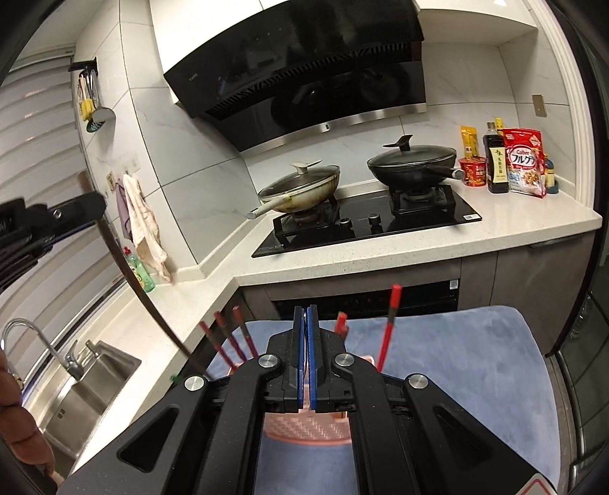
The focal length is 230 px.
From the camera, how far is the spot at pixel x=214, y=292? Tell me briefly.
I'd estimate 675 millimeters.
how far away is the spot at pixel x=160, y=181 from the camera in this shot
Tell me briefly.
The camera is 638 millimeters from the spot at pixel x=160, y=181.
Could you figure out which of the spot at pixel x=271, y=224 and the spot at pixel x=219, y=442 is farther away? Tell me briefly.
The spot at pixel x=271, y=224 is further away.
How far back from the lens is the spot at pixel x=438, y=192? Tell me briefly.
It's roughly 741 millimeters from the lens.
